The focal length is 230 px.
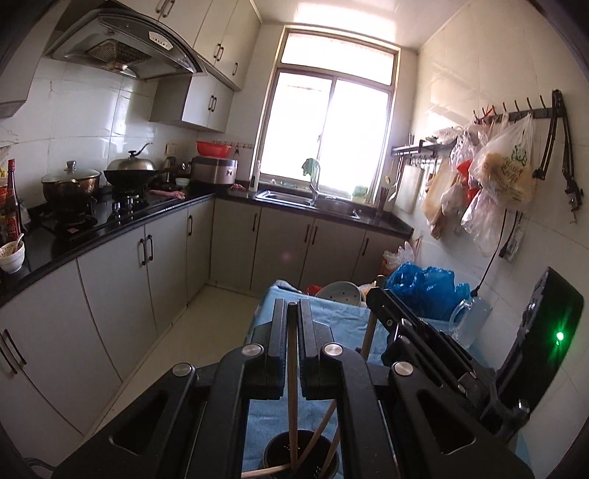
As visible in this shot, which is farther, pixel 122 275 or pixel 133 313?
pixel 133 313

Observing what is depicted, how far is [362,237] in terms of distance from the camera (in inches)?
59.76

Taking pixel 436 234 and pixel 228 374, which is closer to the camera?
pixel 228 374

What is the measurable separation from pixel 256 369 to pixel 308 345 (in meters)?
0.022

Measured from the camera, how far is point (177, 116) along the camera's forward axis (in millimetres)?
1168

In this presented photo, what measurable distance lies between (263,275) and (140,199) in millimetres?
1041

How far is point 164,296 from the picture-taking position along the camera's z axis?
1.110m

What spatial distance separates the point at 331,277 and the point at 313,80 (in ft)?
6.023

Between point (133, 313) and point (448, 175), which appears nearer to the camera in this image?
point (133, 313)

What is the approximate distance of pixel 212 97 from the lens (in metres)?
1.415

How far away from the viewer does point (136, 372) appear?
2.767ft

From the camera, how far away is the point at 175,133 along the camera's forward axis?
60.36 inches

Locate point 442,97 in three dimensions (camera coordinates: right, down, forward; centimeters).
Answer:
(105.7, -105.0, 106.0)

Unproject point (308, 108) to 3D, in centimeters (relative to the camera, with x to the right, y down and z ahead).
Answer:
(15.4, -129.3, 184.3)

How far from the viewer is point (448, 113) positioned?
39.87 inches

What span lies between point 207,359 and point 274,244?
0.899 m

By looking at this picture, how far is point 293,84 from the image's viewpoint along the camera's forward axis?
178.0 cm
